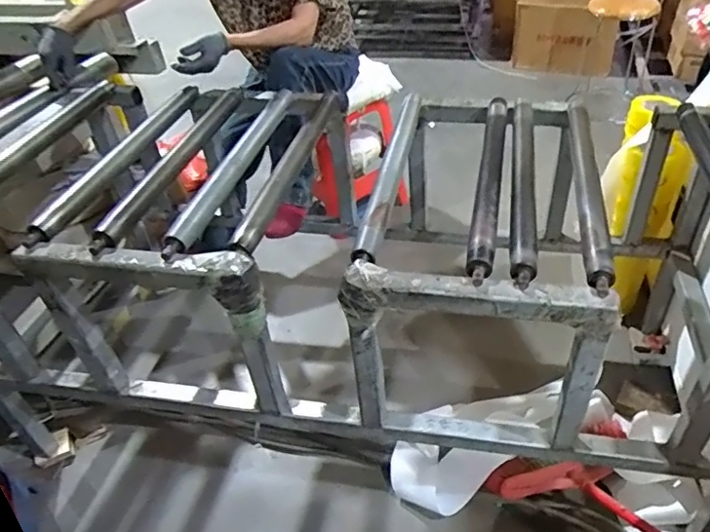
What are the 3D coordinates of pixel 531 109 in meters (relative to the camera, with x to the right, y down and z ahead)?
(0.371, -0.326, 1.152)

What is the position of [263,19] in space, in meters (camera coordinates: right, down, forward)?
(-0.240, -0.666, 1.564)

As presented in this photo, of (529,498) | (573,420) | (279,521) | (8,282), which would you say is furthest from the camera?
(8,282)

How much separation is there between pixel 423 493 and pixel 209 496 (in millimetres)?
502

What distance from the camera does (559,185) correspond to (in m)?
1.283

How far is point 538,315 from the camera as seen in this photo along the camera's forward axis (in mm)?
737

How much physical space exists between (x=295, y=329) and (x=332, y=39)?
0.870m

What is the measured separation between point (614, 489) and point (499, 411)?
0.990 ft

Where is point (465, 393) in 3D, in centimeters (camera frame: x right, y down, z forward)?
(30.3, 34.7, 147.7)

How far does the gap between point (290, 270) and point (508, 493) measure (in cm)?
111.8

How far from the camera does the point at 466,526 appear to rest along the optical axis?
1.120 m

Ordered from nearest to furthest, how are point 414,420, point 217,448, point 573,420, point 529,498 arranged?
point 573,420, point 414,420, point 529,498, point 217,448

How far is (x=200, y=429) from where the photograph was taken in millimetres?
1441

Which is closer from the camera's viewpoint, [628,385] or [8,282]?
[628,385]

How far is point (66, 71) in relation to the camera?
1.491 metres

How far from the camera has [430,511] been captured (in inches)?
46.00

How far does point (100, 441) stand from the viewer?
4.854 ft

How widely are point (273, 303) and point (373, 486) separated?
0.683 m

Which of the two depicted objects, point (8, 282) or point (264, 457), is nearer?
point (264, 457)

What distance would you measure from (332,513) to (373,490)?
0.335 ft

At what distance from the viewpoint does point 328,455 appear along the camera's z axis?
133.2cm

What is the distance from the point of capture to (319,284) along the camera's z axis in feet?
6.134
